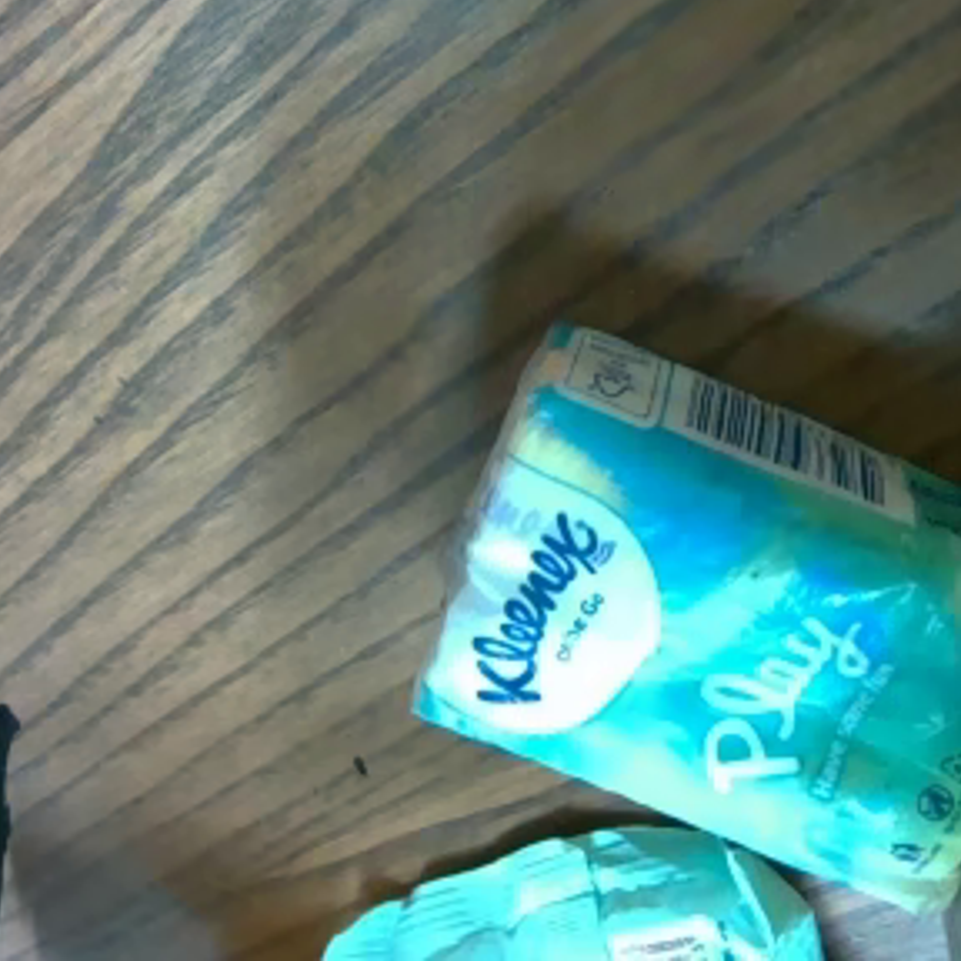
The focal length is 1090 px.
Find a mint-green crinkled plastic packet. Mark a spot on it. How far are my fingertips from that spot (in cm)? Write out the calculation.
Where the fingertips would meet: at (568, 753), depth ≈ 9.5 cm
Mint-green crinkled plastic packet: at (769, 632), depth ≈ 12.7 cm
Forward = object depth − fingertip depth = 12.7 − 9.5 = 3.2 cm
Right of the fingertips ≈ 2.4 cm
Down from the fingertips ≈ -0.2 cm
Total distance = √(forward² + right² + down²) = √(3.2² + 2.4² + (-0.2)²) = 4.0 cm
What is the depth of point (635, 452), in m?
0.12
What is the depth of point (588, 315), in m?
0.14
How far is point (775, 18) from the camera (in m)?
0.13
